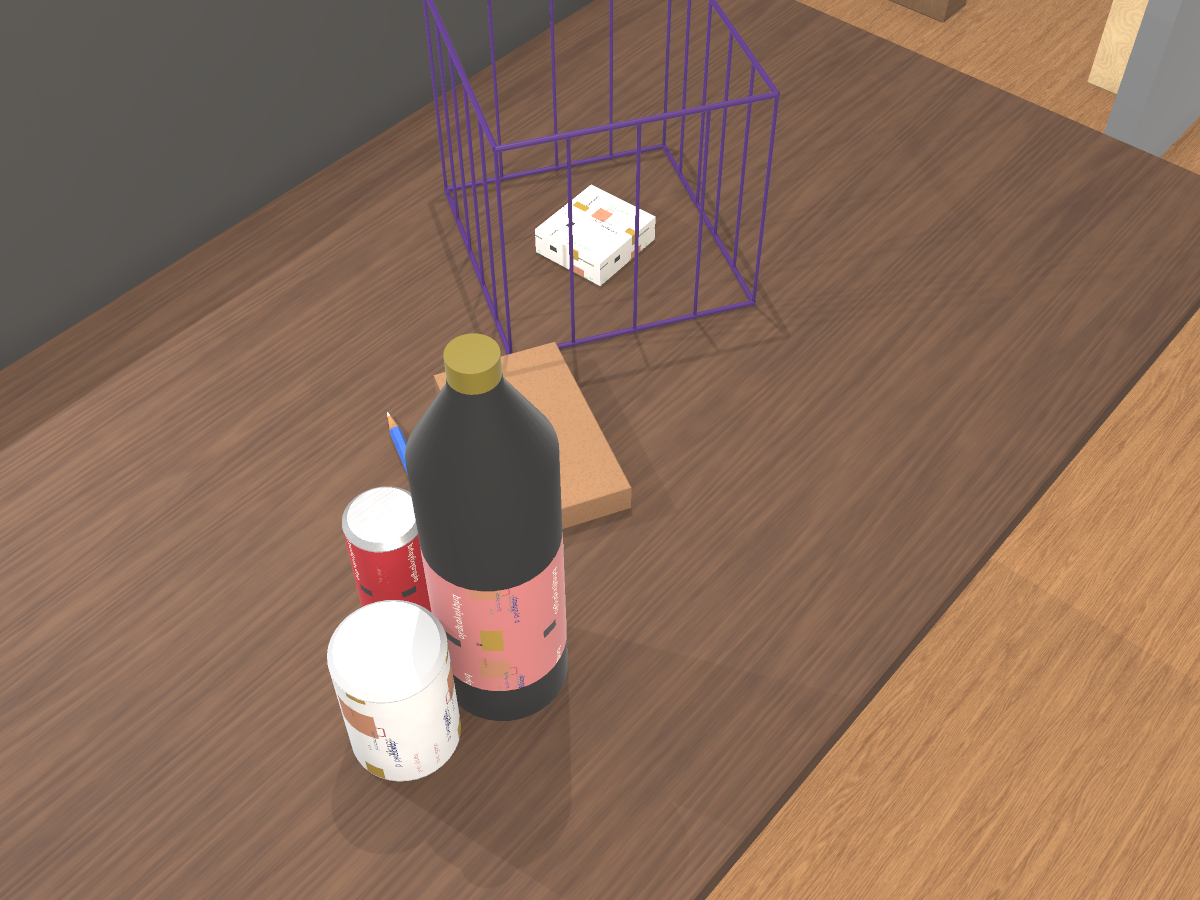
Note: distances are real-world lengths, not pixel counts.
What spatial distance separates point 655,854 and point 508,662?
153 millimetres

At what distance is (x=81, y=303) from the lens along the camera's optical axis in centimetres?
116.1

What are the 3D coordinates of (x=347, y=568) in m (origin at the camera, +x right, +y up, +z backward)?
(-0.188, -0.088, -0.997)

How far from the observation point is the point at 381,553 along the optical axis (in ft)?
2.782

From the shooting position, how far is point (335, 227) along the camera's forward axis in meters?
1.250

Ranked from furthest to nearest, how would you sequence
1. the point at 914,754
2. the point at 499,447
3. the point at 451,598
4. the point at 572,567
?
the point at 914,754 > the point at 572,567 > the point at 451,598 > the point at 499,447

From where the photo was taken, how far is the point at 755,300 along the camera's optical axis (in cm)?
117.5

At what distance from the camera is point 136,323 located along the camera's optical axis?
1168mm

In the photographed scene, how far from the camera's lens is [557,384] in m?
1.083

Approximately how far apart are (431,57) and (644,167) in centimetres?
24.4

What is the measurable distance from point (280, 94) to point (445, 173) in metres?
0.164

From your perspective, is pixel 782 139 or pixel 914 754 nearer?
pixel 782 139

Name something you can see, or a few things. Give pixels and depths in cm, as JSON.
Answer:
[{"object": "box", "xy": [595, 234], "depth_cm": 120.0}]

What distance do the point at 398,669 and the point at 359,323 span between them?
43.8 centimetres

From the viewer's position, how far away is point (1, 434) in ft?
3.558

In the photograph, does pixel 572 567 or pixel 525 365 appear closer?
pixel 572 567

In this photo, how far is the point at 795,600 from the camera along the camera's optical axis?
0.977 meters

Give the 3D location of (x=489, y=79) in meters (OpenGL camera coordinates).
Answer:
(-0.116, 0.388, -1.404)
